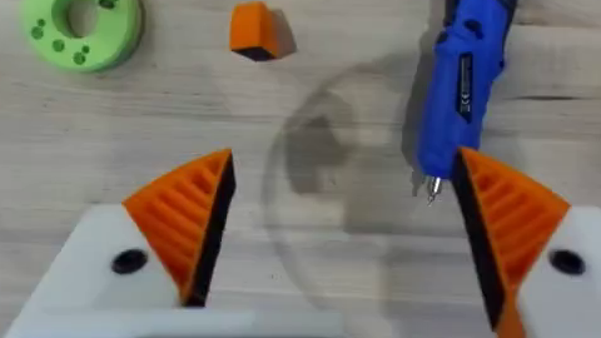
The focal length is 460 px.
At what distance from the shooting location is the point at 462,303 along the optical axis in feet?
1.29

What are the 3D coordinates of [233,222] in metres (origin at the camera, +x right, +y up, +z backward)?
(-0.056, -0.045, -0.400)

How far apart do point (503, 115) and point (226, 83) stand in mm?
232

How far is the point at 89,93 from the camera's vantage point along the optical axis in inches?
15.59

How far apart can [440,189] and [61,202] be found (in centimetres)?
32.1

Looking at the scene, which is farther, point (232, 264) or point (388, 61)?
point (232, 264)

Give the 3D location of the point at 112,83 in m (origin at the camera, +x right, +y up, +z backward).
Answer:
(-0.157, 0.072, -0.393)

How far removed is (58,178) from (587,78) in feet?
1.48

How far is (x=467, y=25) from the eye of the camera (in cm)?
32.4

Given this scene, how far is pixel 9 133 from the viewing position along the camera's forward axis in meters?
0.41

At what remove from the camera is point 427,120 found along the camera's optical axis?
1.117 ft

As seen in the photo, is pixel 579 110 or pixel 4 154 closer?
pixel 579 110

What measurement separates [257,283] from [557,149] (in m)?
0.28

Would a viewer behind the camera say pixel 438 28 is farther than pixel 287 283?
No

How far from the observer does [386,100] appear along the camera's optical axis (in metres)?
0.37

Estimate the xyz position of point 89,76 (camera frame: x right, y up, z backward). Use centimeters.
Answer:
(-17.5, 7.7, -39.4)

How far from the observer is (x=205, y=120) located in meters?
0.39

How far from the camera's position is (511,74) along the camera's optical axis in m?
0.36

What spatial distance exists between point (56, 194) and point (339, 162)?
9.58 inches

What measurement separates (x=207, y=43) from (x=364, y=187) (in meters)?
0.18

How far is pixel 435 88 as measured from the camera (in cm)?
33.6
